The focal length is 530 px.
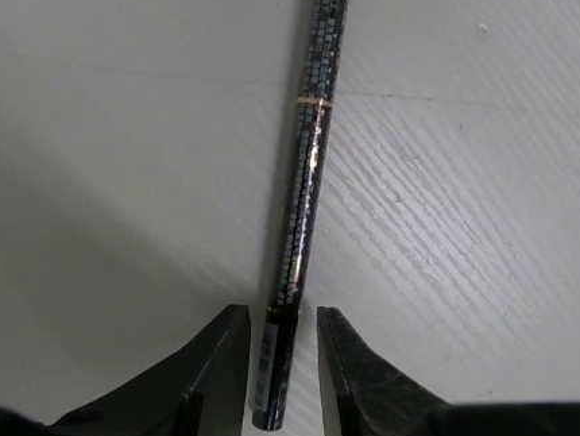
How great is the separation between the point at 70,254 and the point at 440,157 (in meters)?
0.11

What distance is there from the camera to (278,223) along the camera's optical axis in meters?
0.15

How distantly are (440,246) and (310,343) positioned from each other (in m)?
0.05

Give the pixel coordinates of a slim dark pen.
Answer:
(309, 157)

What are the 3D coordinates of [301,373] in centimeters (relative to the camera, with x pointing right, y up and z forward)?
(0.4, -4.7, 15.7)

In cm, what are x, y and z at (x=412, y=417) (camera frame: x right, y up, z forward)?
(1.7, -2.7, 7.0)

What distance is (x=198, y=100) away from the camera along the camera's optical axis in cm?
14.2

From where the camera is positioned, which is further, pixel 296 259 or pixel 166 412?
pixel 296 259

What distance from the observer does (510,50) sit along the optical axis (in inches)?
6.35

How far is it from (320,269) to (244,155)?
3.9cm

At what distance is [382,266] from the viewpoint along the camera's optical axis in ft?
0.52

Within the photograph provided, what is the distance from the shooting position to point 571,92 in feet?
0.55

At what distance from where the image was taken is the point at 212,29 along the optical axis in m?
0.14

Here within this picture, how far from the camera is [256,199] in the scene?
148mm

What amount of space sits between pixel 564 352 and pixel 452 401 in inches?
1.79

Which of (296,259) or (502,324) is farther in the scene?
(502,324)

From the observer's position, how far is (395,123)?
155 mm
